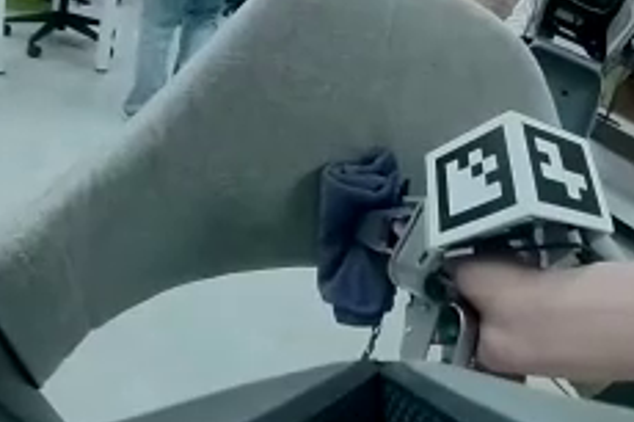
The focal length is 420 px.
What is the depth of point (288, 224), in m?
0.34
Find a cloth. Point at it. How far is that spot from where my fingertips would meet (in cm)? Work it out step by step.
Where the fingertips would meet: pixel (403, 352), depth ≈ 11.0 cm
Cloth: pixel (354, 282), depth ≈ 34.9 cm
Ahead = object depth − fingertip depth = 34.9 − 11.0 = 23.9 cm
Right of the fingertips ≈ -2.6 cm
Down from the fingertips ≈ 5.1 cm
Total distance = √(ahead² + right² + down²) = √(23.9² + (-2.6)² + 5.1²) = 24.6 cm
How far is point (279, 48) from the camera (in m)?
0.29
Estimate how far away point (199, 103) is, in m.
0.27
